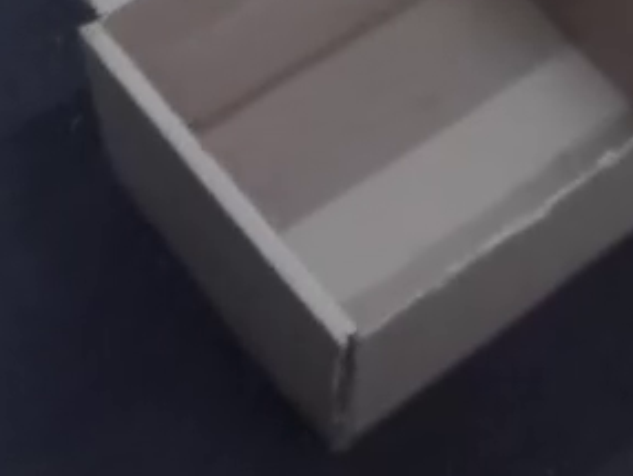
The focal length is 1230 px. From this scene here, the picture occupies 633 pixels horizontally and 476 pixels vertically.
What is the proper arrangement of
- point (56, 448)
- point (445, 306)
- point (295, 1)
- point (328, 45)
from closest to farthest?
point (445, 306) → point (56, 448) → point (295, 1) → point (328, 45)

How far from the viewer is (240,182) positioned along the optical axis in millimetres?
426

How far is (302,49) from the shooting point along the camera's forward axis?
438 mm

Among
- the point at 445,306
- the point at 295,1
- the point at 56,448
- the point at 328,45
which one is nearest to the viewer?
the point at 445,306

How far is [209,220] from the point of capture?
349 mm

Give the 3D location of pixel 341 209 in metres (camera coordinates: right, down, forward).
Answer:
(0.009, -0.010, 0.421)

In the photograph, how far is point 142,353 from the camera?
39.7 centimetres

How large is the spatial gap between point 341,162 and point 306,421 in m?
0.10

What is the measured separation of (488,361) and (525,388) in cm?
1.5

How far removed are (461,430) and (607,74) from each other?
150 mm

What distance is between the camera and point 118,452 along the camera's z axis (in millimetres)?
380

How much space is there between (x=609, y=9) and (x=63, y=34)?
0.675ft

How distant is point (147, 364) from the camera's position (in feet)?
1.30

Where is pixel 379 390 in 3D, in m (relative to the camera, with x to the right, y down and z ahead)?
(0.019, 0.045, 0.355)

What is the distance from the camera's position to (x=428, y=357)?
0.36 metres

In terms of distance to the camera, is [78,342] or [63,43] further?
[63,43]

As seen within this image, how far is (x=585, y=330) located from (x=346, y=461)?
92 mm

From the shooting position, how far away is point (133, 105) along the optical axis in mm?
344

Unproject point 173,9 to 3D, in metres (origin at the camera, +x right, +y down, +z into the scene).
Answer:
(-0.044, -0.070, 0.370)

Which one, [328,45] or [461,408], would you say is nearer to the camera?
[461,408]

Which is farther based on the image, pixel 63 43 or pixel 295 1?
pixel 63 43

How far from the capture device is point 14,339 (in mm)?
398

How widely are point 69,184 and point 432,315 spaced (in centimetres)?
15.9
